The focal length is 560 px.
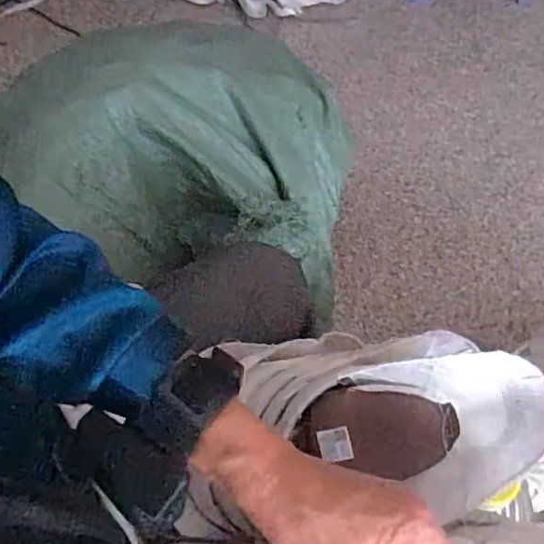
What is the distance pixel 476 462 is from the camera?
453 mm

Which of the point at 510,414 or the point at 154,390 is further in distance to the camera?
the point at 510,414

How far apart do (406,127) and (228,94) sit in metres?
0.615

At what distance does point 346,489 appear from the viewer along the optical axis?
0.306 meters

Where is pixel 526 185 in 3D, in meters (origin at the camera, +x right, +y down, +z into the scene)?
(0.514, -0.183, 1.154)

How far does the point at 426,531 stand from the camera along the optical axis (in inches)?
11.70

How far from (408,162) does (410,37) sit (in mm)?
371

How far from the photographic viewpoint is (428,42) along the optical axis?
131.8 centimetres

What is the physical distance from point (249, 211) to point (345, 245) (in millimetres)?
406

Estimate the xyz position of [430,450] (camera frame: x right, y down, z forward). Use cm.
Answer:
(12.5, 13.8, 46.9)

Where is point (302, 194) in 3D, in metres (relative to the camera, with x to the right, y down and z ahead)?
(0.039, -0.109, 0.745)

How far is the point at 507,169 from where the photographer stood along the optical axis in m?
1.174

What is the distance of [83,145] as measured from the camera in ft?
2.003

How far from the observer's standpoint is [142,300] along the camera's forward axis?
1.103ft

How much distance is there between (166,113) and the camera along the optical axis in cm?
64.4

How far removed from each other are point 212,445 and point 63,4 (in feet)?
4.478

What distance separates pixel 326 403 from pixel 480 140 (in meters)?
0.911

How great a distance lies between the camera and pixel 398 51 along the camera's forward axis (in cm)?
131.7

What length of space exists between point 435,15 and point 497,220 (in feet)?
1.929
